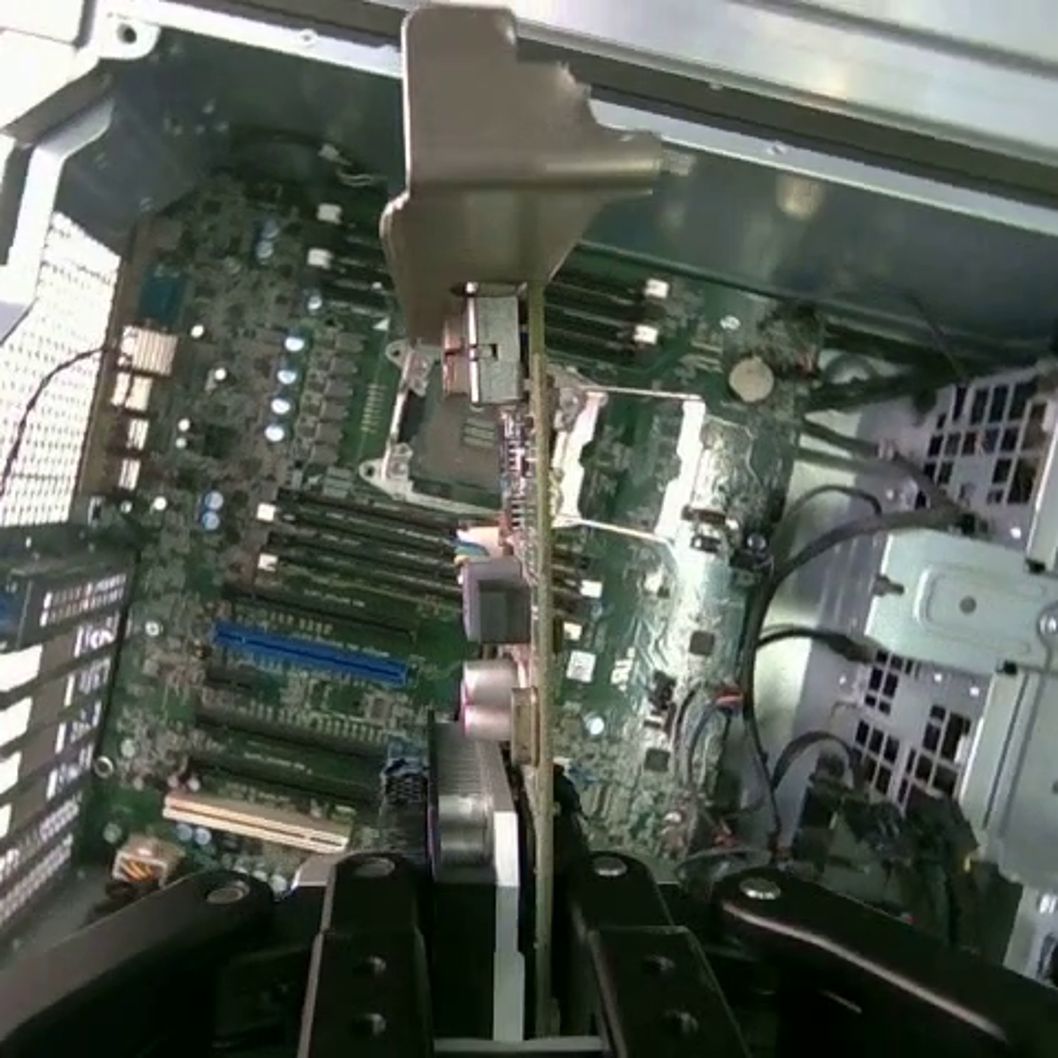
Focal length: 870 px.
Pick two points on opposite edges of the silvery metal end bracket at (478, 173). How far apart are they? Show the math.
Physical size ≈ 2.8 cm
Opposite edges: (404, 88), (557, 265)
Apparent size = √((557 − 404)² + (265 − 88)²) = 234 px
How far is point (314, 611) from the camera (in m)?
0.40
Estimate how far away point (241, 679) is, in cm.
40.2
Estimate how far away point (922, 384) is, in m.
0.40
